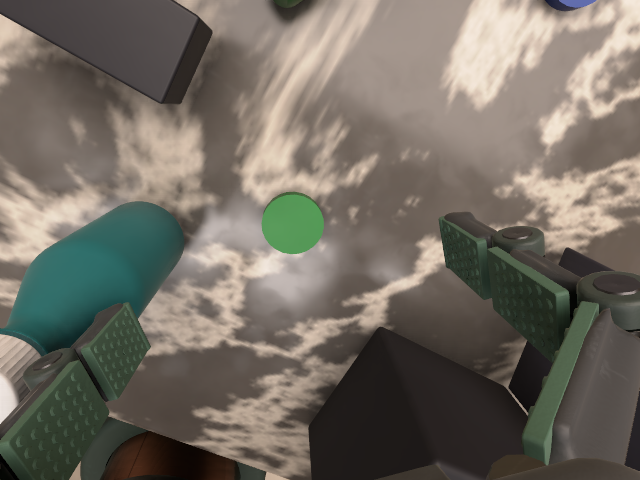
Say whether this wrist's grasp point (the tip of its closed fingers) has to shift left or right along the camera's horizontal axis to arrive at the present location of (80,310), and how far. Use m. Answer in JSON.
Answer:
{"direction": "left", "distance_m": 0.089}

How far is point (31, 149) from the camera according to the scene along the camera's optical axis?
24.7 cm

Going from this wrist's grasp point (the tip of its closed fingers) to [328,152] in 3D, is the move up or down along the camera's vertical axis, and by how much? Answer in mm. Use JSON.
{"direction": "up", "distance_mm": 80}

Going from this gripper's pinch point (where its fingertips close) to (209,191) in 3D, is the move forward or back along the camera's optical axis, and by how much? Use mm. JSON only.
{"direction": "forward", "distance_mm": 96}

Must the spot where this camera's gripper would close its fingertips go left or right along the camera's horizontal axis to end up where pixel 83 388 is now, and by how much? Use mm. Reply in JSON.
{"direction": "left", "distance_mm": 65}

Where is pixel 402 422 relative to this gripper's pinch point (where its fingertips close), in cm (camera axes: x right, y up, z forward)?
(6.2, -9.0, 5.8)

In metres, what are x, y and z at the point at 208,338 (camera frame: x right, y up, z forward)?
(-0.089, -0.079, 0.304)

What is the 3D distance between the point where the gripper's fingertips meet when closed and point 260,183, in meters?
0.118

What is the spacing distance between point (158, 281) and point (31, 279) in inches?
2.46

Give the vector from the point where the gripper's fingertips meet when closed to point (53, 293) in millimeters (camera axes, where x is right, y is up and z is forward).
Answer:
(-98, -3, -11)

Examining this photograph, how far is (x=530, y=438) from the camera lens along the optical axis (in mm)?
62

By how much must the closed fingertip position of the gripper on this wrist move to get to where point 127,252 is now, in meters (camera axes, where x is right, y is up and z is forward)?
(-0.085, 0.013, 0.024)

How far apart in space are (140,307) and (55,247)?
48 millimetres

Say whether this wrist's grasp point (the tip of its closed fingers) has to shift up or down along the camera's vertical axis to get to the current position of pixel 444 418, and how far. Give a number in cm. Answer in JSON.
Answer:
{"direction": "down", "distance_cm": 9.0}

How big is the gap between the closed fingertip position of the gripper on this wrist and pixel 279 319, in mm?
143

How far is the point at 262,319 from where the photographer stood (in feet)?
0.991

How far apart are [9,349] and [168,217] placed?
0.139m

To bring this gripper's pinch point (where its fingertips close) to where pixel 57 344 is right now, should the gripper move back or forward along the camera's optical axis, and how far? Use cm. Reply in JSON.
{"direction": "back", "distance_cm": 1.9}

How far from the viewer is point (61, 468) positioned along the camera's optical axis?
10.9 centimetres

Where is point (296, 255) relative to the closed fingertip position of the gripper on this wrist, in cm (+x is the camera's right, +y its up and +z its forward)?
(-0.5, 0.8, 11.8)
